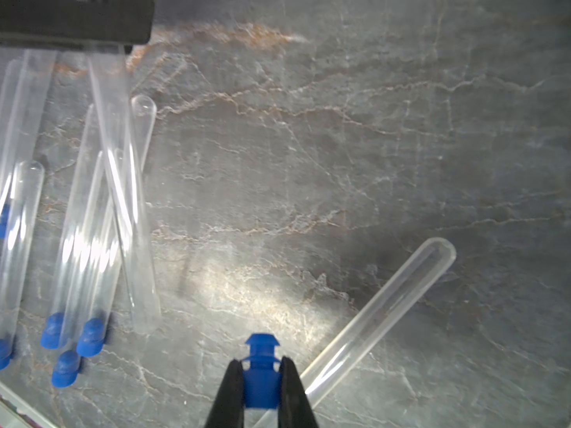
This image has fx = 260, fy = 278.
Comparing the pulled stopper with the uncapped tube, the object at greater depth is the uncapped tube.
